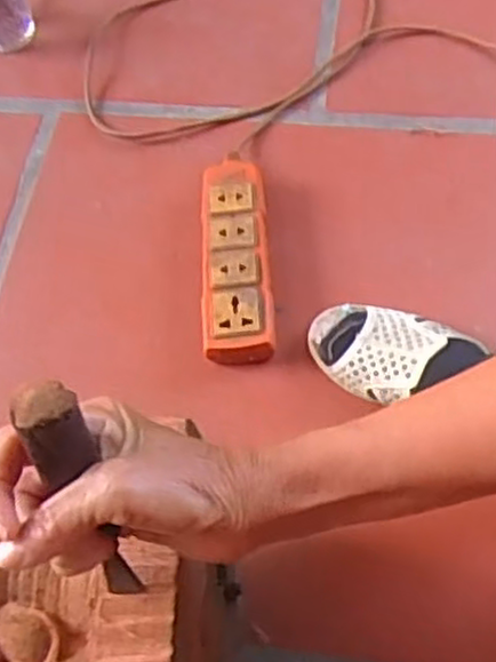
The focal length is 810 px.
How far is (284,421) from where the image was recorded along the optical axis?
69.6 centimetres

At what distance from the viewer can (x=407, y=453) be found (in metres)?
0.355

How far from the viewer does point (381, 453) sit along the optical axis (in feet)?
1.174

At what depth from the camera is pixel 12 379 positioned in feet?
2.431

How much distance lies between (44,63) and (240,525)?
0.721 m

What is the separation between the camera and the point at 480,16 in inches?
34.10

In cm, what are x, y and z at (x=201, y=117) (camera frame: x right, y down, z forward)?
(-4.9, -23.0, 86.8)

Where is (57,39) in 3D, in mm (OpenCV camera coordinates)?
(-218, -336, 935)

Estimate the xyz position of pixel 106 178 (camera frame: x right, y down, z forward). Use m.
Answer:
(-0.143, -0.155, 0.830)

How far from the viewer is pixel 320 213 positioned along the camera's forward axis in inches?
30.80

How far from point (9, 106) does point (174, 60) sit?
189 millimetres

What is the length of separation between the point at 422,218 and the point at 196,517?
0.507m

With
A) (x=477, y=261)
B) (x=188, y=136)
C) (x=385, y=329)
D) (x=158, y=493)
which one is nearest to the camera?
(x=158, y=493)

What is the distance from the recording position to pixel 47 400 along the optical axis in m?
0.330

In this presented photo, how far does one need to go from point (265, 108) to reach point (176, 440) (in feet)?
1.866

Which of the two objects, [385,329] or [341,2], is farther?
[341,2]

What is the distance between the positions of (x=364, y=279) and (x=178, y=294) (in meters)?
0.174

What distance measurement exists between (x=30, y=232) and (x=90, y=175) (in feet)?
0.285

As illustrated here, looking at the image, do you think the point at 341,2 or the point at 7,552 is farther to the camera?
the point at 341,2

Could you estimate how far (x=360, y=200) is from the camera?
0.788 m

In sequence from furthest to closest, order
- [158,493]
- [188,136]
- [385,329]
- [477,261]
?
[188,136] > [477,261] > [385,329] > [158,493]

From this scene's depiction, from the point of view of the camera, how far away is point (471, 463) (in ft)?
1.146
